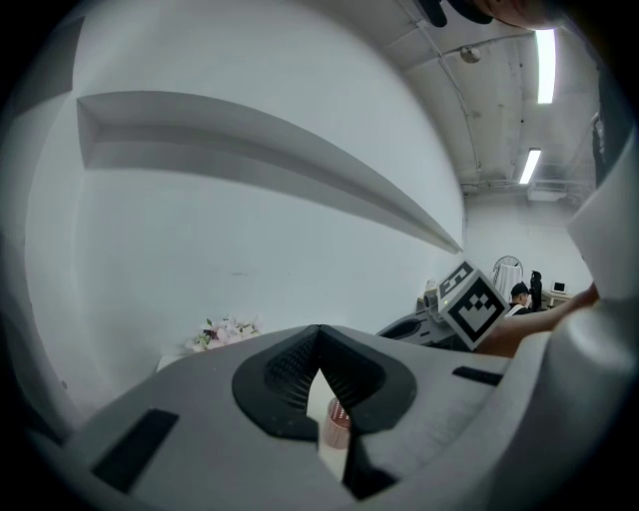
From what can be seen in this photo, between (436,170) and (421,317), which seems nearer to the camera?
(421,317)

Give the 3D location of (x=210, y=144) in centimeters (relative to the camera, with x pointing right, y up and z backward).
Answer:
(-33.9, 34.2, -34.4)

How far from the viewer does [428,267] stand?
147.9 cm

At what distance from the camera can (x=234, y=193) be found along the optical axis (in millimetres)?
415

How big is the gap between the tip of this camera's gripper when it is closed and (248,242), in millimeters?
431

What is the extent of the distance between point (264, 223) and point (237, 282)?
21.6 cm

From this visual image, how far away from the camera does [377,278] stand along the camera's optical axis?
0.881 metres

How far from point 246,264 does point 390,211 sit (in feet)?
2.894

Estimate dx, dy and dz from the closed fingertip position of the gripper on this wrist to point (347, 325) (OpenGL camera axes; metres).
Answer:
(0.149, -0.344, -0.661)

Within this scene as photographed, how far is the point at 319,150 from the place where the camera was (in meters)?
0.451

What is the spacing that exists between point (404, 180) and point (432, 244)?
1204 millimetres

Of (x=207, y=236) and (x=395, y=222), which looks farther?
(x=395, y=222)

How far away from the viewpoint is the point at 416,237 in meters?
1.182

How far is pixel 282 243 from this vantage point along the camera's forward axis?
0.524 m

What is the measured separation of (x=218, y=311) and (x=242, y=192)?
0.393 metres

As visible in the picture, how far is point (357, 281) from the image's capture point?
2.542 ft

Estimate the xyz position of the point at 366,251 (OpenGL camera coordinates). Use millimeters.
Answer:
(258, 15, -792)

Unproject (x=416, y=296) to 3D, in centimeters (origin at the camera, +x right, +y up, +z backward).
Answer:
(99.9, -44.4, -135.4)

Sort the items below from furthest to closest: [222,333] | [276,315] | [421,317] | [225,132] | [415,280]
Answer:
[415,280] → [276,315] → [225,132] → [222,333] → [421,317]

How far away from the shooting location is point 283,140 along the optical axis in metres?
0.408

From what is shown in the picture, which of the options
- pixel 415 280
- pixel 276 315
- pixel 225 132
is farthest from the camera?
pixel 415 280

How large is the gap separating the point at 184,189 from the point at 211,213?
0.364ft

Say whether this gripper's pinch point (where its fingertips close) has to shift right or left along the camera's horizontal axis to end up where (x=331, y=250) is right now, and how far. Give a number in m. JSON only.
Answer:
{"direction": "right", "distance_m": 0.047}

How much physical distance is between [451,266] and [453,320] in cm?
345.5

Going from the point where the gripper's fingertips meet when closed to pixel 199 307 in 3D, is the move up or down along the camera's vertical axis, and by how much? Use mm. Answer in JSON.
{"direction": "down", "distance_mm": 116}

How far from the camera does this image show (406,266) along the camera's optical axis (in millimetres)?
1116

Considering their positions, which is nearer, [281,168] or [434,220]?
[281,168]
